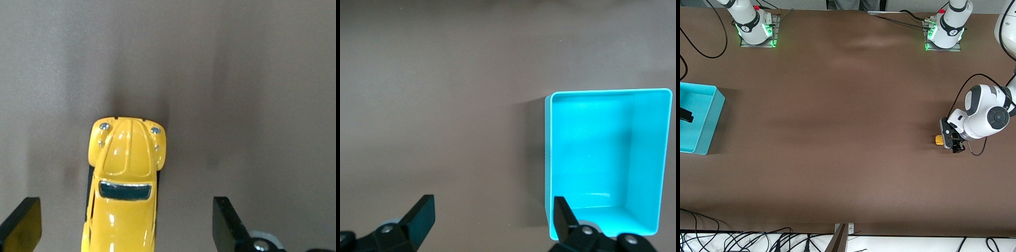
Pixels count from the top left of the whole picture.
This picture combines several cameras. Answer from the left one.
Vertical offset of the car near (121, 198) w.r.t. gripper axis, gripper frame.
up 0.4 centimeters
How far left/right must the TCP travel to sit in line with the car near (121, 198)?
left 0.3 centimeters
